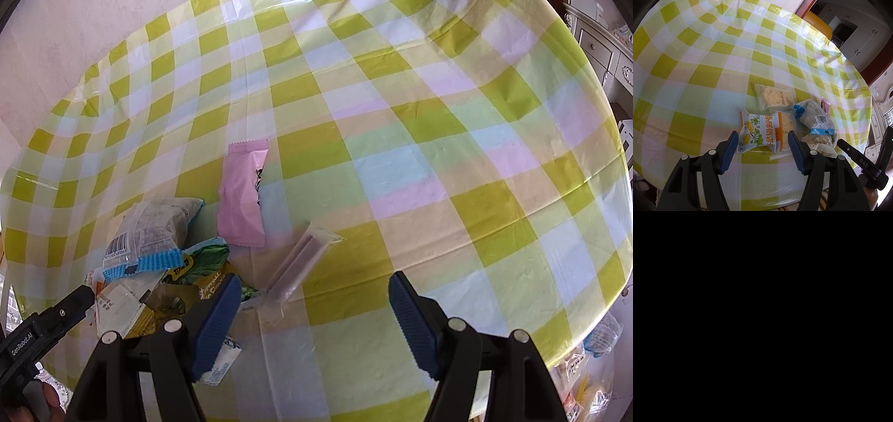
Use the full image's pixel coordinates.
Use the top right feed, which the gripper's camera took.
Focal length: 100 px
In the depth comparison of pixel (723,91) and pixel (735,147), the closer one is pixel (735,147).
The estimated depth of pixel (688,53) from the camera is 16.0 centimeters.
As for pixel (816,107) and pixel (738,67), the farther away is pixel (738,67).
The range from the camera to pixel (844,65) is 41.1 centimeters.
The straight-line distance between pixel (844,65) and pixel (723,91) is 64.9 centimeters.
